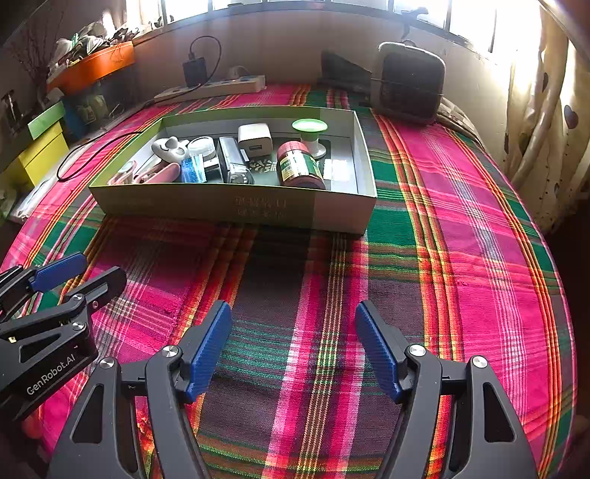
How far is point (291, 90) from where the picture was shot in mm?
399

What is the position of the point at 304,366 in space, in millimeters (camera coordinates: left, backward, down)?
(-5, -103, 63)

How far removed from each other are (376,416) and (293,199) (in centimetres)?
13.0

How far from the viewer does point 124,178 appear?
0.576 feet

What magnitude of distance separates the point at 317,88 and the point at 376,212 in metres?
0.382

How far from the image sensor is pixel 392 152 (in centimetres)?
23.6

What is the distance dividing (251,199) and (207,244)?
0.044 meters

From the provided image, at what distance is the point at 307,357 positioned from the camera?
106 millimetres

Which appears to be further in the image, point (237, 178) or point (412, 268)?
point (237, 178)

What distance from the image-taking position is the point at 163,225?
0.162 meters

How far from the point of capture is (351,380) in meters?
0.098

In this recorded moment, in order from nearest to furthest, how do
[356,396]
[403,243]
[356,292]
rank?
[356,396]
[356,292]
[403,243]

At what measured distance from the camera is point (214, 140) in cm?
24.5

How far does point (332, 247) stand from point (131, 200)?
0.161 metres

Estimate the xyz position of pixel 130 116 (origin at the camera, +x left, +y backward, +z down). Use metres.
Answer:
(0.396, -0.395, -0.304)

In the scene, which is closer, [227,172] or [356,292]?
[356,292]

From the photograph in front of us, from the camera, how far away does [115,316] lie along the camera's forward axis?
4.44 inches

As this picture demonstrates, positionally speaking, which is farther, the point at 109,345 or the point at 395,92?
the point at 395,92

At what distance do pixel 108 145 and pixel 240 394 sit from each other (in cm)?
44.4

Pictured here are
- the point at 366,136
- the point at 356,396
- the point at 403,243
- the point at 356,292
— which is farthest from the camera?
the point at 366,136

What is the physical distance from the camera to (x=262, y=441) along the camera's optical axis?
77 mm

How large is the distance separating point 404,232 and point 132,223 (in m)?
0.221

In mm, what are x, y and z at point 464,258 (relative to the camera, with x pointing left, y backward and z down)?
(-131, -144, 14)
